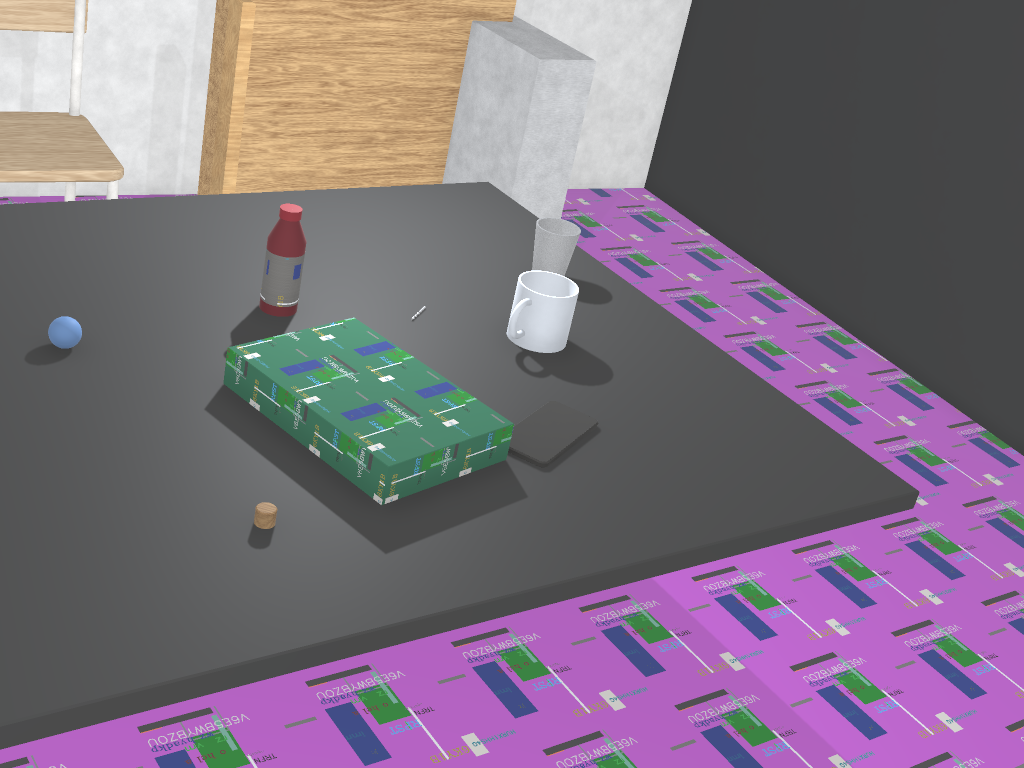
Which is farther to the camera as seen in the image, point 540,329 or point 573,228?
point 573,228

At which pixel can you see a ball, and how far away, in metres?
(65, 332), 1.710 metres

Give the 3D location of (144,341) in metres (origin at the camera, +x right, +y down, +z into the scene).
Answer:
(-0.470, -0.054, 1.789)

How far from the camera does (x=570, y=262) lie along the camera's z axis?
7.553ft

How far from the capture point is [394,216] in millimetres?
2327

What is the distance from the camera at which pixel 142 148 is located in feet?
14.64

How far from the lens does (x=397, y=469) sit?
155.7cm

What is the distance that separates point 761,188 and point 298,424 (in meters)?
3.63

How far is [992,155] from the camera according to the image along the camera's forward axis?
13.570 feet

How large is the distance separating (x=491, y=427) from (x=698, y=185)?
3794 millimetres

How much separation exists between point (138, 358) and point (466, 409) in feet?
1.38

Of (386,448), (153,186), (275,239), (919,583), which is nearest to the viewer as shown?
(386,448)

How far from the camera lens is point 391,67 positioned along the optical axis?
411.2 cm

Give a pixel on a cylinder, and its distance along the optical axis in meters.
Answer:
(265, 515), 1.475 meters

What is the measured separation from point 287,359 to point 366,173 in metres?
2.61

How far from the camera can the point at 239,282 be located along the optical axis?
1994 millimetres

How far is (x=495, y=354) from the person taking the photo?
1.95 metres

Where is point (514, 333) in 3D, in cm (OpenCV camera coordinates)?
(0.3, -7.0, 195.2)

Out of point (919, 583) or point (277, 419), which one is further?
point (919, 583)
